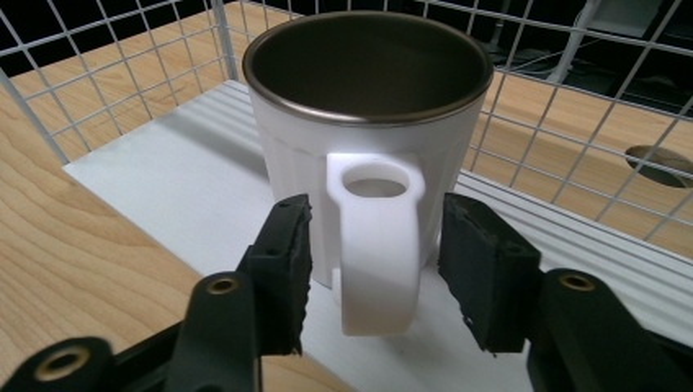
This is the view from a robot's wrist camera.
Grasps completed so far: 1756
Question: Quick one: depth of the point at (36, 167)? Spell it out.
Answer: twenty-six centimetres

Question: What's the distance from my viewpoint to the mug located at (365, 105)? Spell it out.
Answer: eighteen centimetres

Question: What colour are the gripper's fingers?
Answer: Black

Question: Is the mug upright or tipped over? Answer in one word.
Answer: Upright

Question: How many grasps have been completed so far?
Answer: So far, 1756 grasps have been completed.

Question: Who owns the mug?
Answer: I can't tell from the photo who owns the mug.

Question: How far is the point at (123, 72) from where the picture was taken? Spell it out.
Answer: thirty-six centimetres

